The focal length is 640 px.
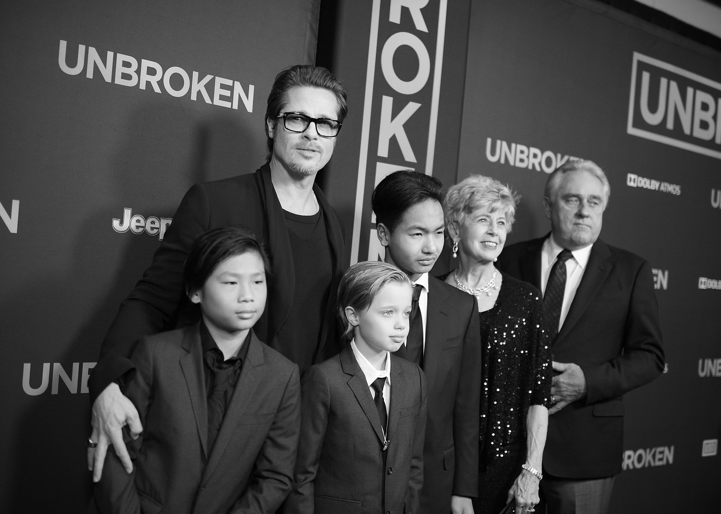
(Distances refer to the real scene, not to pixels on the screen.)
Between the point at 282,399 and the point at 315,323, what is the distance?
0.36 m

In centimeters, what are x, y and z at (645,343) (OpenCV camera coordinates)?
(127, 39, 284)

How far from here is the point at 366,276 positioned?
2.01 metres

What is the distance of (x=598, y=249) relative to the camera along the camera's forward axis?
298 centimetres

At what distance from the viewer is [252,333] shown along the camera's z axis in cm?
191

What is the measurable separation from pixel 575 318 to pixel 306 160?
1.47m

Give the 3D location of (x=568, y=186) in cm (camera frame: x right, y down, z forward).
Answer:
(98, -34, 302)

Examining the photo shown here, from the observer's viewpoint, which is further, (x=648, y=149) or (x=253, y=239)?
(x=648, y=149)

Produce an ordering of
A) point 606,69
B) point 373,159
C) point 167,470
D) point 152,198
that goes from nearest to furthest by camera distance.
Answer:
1. point 167,470
2. point 152,198
3. point 373,159
4. point 606,69

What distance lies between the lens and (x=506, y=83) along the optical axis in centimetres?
377

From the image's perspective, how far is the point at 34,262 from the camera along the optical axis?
93.8 inches

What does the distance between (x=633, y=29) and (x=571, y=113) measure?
832 millimetres

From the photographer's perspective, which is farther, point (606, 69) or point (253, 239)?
point (606, 69)

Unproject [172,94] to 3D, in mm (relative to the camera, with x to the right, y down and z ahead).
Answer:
(-778, -670, 2639)

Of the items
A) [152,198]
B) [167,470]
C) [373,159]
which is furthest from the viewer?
[373,159]

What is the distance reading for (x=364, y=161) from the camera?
309 centimetres

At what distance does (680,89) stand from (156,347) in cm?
423

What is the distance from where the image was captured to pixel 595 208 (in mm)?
2969

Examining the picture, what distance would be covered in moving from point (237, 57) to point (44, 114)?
0.83 meters

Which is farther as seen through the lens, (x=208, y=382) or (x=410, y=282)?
(x=410, y=282)

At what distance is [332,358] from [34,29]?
1.64 metres

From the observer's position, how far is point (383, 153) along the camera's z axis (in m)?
3.14

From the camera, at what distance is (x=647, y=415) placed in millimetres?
4328
